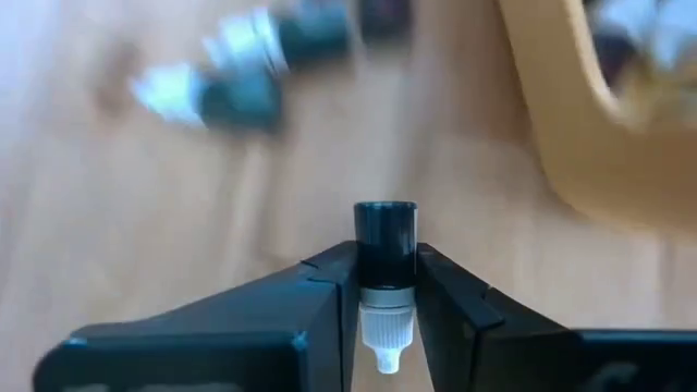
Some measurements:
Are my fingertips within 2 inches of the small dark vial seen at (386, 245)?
Yes
